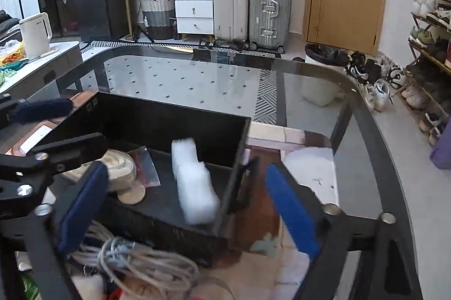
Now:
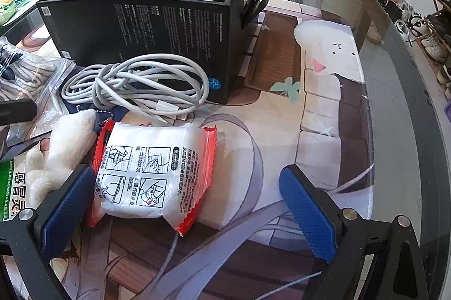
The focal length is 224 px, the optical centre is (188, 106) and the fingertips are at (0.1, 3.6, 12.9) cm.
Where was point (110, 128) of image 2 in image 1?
[118, 295]
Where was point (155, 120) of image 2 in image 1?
[153, 289]
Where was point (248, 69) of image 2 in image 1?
[232, 229]
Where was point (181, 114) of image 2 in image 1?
[174, 290]
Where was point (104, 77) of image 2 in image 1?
[106, 254]
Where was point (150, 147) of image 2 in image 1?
out of view
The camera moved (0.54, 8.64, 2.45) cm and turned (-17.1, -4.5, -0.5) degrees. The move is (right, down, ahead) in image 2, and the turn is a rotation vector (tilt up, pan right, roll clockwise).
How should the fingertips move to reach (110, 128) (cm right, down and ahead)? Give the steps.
Same point in image 1: (118, 295)
Lens distortion: too large to triangulate
Depth by eye ≈ 12.8 cm
Right of the camera = (x - centre x) * depth / focal length = (110 - 188) * 12.8 / 224 = -4.5 cm
Down from the camera = (y - centre y) * depth / focal length = (128 - 106) * 12.8 / 224 = 1.3 cm
From the fingertips = (right, down, depth) - fingertips = (-4.5, 1.3, 12.8) - (0.1, 3.6, 12.9) = (-4.6, -2.3, -0.1) cm
If I closed now, would that point be between the fingertips? no
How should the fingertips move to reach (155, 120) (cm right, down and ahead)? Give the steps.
Same point in image 1: (153, 289)
Lens distortion: too large to triangulate
Depth by eye ≈ 14.0 cm
Right of the camera = (x - centre x) * depth / focal length = (155 - 188) * 14.0 / 224 = -2.1 cm
Down from the camera = (y - centre y) * depth / focal length = (120 - 106) * 14.0 / 224 = 0.9 cm
From the fingertips = (right, down, depth) - fingertips = (-2.1, 0.9, 14.0) - (0.1, 3.6, 12.9) = (-2.2, -2.7, 1.1) cm
If I closed now, would that point be between the fingertips? no
